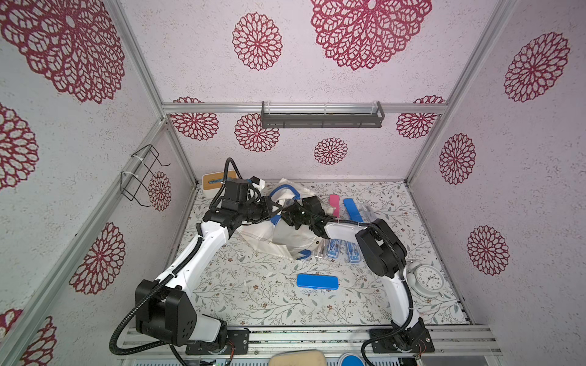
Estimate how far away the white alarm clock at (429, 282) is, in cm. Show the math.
Actual size ≈ 12.1 cm
Opposite edges: (426, 297), (432, 266)
Apparent size = √((432 - 426)² + (297 - 266)²) = 32 px
Focal length ≈ 230 px
Distance = focal length × actual size / apparent size = 230 × 12.1 / 32 = 87.0 cm
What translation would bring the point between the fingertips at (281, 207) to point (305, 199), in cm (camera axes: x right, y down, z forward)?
8.8, -2.9, 4.6
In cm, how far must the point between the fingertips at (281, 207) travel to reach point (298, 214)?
12.0
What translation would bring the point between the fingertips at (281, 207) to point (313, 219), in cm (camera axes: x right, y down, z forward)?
11.3, 4.5, 2.2
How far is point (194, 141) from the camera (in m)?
1.09
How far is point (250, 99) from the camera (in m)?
0.94
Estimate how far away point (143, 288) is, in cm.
41.9
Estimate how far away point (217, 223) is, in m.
0.55
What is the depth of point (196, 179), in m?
1.27
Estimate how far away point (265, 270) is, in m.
0.92
